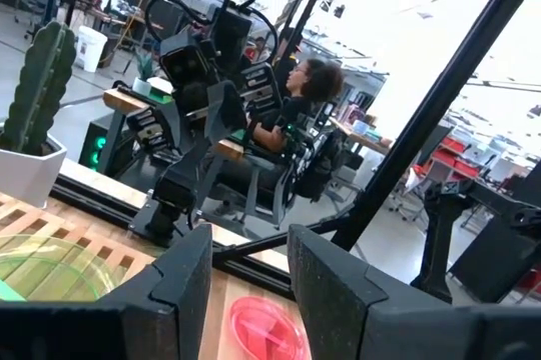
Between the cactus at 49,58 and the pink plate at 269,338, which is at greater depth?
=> The pink plate.
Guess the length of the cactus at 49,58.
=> About 22.1 cm.
